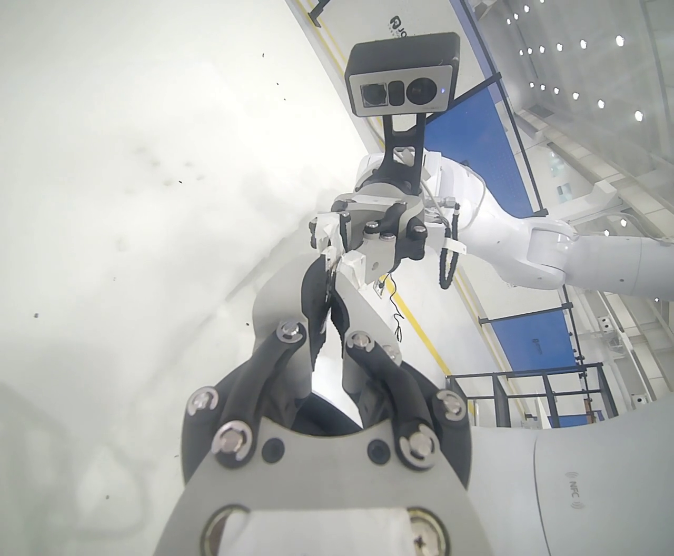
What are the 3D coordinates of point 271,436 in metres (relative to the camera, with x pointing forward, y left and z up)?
(0.062, 0.014, -0.040)

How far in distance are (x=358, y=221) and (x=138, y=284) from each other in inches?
6.34

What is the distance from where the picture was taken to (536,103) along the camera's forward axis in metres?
4.87

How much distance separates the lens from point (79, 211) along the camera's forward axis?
0.15 metres

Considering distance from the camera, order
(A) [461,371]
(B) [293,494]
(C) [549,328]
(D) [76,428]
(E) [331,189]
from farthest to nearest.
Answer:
(C) [549,328] > (A) [461,371] > (E) [331,189] > (D) [76,428] > (B) [293,494]

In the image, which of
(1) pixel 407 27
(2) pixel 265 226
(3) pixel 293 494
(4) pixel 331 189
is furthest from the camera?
(1) pixel 407 27

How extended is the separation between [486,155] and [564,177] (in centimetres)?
375.8

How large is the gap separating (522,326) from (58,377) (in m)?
4.81

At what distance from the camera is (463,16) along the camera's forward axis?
187.2 centimetres

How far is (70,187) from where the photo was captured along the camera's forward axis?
14.9 cm

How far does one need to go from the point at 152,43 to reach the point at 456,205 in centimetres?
33.4

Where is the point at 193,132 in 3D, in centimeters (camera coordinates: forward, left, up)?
(23.0, 12.6, 13.7)

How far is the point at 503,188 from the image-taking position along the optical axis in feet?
8.52

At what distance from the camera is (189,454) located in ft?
0.20

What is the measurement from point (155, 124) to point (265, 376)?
0.24 m

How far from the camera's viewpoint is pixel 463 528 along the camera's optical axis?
50mm

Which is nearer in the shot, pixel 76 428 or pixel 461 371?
pixel 76 428

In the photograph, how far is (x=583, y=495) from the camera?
234 mm

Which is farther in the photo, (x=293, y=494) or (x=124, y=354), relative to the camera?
(x=124, y=354)

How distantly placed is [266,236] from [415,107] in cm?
17.9

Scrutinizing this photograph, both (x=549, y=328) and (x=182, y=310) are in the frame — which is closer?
(x=182, y=310)

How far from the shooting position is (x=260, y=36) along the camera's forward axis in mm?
365

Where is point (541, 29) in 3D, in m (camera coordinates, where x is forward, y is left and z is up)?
(3.917, -3.840, 4.453)
